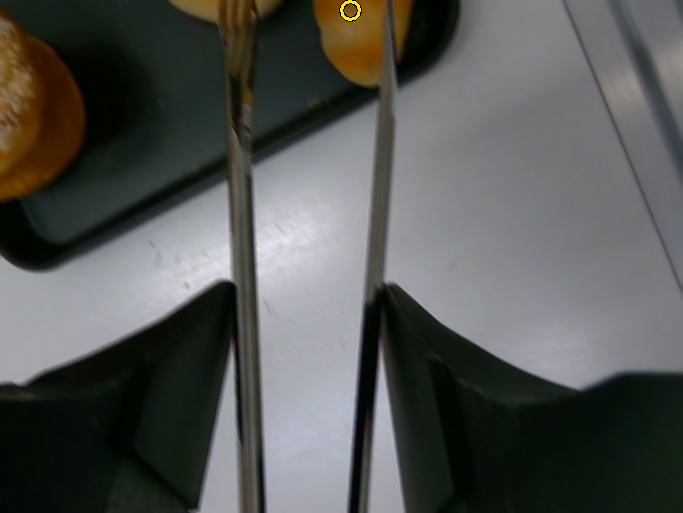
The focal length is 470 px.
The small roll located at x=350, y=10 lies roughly 15.7 centimeters from the fingertips.
